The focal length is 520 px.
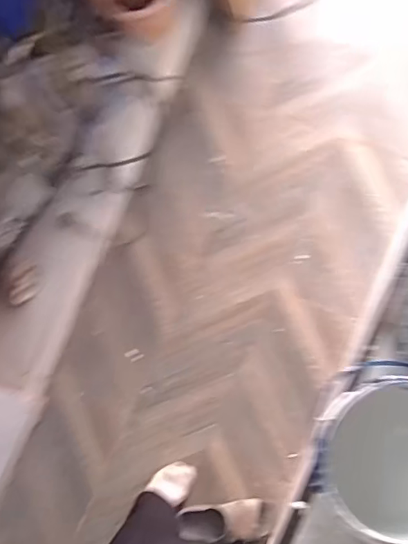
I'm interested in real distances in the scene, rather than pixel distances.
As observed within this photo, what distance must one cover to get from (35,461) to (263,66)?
55.69 inches

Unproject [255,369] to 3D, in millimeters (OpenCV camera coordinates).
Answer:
(153, 292, 1484)

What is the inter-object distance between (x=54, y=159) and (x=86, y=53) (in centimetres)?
38.9

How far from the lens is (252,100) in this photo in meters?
1.799

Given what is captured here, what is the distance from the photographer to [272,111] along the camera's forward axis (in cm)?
177.4

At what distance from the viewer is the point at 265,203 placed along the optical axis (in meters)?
1.653

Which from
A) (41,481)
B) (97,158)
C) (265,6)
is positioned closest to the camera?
(41,481)

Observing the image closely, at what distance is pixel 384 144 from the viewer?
1.605 meters

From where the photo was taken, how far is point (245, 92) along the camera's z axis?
1805 mm

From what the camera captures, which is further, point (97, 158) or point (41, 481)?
point (97, 158)

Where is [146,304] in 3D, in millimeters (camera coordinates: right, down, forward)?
(-167, 113, 1598)

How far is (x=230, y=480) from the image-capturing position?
4.598 ft

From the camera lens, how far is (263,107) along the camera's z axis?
1.785 meters

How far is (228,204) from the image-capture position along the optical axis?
5.494ft

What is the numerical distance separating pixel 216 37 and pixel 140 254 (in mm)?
761

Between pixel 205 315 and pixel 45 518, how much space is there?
2.461 ft

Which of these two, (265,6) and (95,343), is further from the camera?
(265,6)

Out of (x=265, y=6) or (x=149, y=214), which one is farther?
(x=265, y=6)

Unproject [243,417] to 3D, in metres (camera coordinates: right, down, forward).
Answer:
(0.117, 0.430, 1.455)

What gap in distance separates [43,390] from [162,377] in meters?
0.347

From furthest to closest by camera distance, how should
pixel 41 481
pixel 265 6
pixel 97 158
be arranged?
1. pixel 265 6
2. pixel 97 158
3. pixel 41 481

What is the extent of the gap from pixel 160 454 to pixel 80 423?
0.252m

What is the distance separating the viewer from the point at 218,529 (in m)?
1.329
